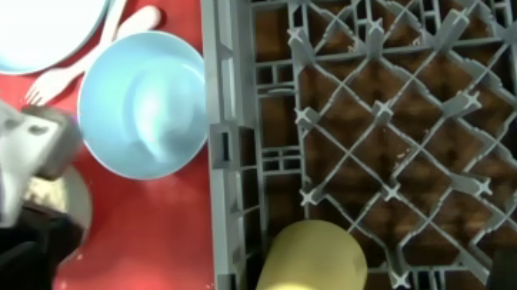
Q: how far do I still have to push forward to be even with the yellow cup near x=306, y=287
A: The approach-axis offset between the TCP and the yellow cup near x=306, y=287 is 13 cm.
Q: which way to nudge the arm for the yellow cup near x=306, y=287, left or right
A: To bring the tool in line with the yellow cup near x=306, y=287, nudge it right.
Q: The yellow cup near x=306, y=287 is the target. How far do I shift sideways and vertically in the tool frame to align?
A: To center the yellow cup near x=306, y=287 on the tool axis, the gripper moves 2 cm to the right and 15 cm down.
